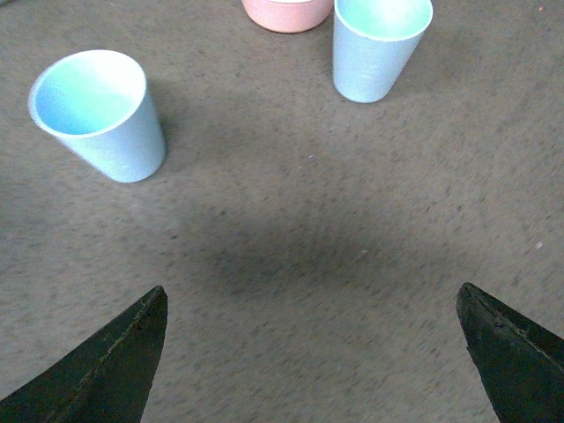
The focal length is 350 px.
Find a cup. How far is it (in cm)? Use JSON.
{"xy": [91, 100], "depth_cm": 26.9}
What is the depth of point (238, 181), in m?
0.294
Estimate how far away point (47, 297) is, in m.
0.252
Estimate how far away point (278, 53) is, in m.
0.356
